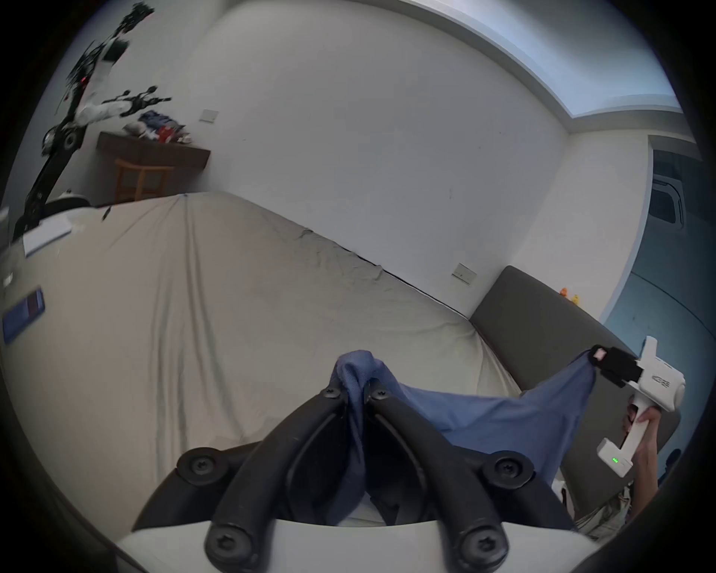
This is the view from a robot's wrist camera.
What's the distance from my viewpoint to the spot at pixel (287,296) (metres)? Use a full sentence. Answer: The estimated depth of the spot at pixel (287,296) from the camera is 0.589 metres.
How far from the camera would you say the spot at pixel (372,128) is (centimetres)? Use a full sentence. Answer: The spot at pixel (372,128) sits 102.2 centimetres from the camera.
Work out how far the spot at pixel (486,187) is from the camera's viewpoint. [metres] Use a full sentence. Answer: The camera is separated from the spot at pixel (486,187) by 1.103 metres.
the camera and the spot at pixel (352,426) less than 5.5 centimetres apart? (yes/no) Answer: No.
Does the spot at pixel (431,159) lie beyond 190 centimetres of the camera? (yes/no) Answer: No.
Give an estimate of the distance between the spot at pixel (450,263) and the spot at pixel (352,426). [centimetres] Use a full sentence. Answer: The estimated distance from the spot at pixel (352,426) to the spot at pixel (450,263) is 139.2 centimetres.
